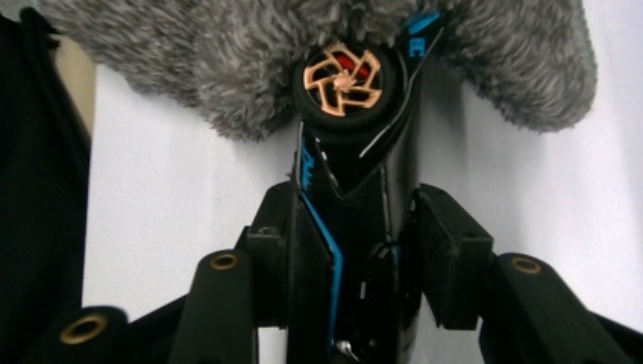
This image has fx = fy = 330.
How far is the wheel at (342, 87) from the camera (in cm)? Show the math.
Real size ≈ 1.9 cm
Opposite edges: (293, 87), (396, 87)
Size in pixels = 396 − 293 = 103 px
Depth = focal length × real size ÷ size in pixels = 330 × 1.9 ÷ 103 = 6.1 cm
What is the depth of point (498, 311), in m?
0.061
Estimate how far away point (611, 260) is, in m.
0.130
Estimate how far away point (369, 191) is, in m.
0.062
